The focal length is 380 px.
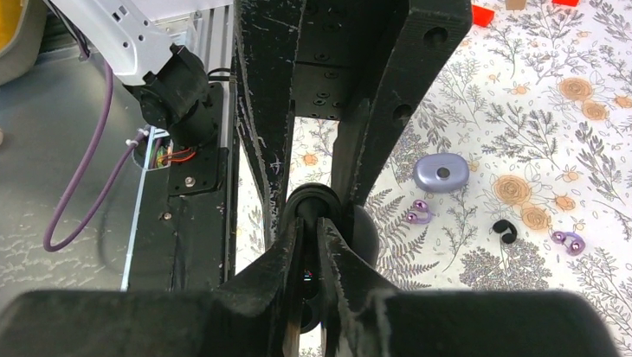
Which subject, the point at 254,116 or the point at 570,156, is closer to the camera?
the point at 254,116

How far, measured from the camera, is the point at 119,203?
0.52 meters

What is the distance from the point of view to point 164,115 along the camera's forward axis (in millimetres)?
453

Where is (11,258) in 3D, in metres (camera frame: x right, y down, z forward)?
(-0.418, 0.109, 0.504)

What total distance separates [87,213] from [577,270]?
60.0cm

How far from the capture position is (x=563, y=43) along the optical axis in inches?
21.07

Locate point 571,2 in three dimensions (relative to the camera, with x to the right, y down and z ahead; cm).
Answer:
(38.8, -26.8, 56.7)

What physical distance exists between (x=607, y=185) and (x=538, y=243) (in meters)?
0.11

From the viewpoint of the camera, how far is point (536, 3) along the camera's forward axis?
1.919ft

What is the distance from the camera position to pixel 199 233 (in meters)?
0.47

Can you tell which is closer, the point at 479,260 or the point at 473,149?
the point at 479,260

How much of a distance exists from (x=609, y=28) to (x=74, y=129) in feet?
2.74

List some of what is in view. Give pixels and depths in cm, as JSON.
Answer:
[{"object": "pale purple case", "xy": [441, 172], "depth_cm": 43.8}]

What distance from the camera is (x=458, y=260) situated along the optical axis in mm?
407

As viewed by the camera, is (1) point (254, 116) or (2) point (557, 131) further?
(2) point (557, 131)

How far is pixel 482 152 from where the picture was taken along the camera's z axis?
18.47 inches

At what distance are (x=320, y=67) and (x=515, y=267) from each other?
13.60 inches

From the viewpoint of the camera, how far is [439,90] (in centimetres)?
52.9
